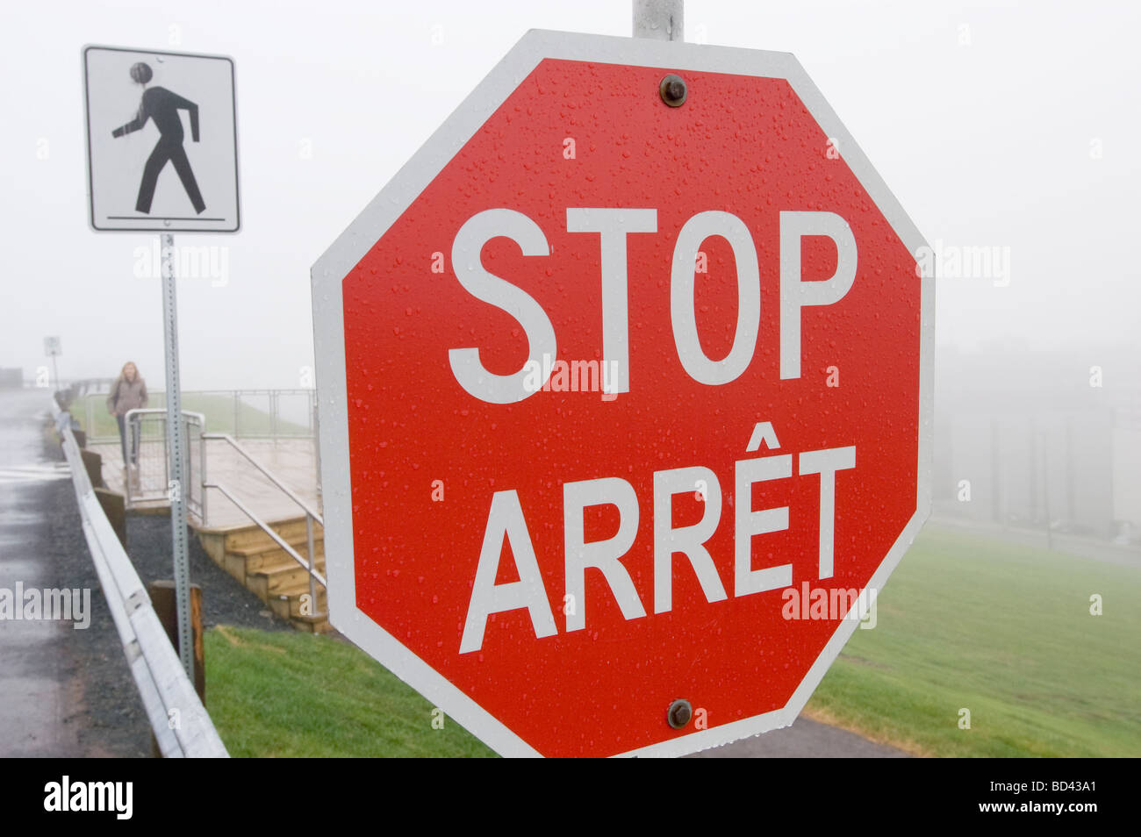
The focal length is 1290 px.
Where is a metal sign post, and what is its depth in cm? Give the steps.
Pixel: (164, 205)
Endpoints: (155, 50), (192, 676)
Size in the image = √((192 − 155)² + (676 − 50)²) = 627 px
Physical size ≈ 209.4 cm
Depth = focal length × physical size / size in the image = 1290 × 209.4 / 627 = 430.8 cm
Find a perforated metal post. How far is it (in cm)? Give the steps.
Pixel: (177, 448)
Endpoints: (167, 232), (187, 674)
Size in the image = √((187 − 167)² + (674 − 232)²) = 442 px
Physical size ≈ 142.0 cm
Depth = focal length × physical size / size in the image = 1290 × 142.0 / 442 = 414.4 cm
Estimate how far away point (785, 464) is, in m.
2.080
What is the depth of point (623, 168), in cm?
198.5
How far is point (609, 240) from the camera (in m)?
1.977
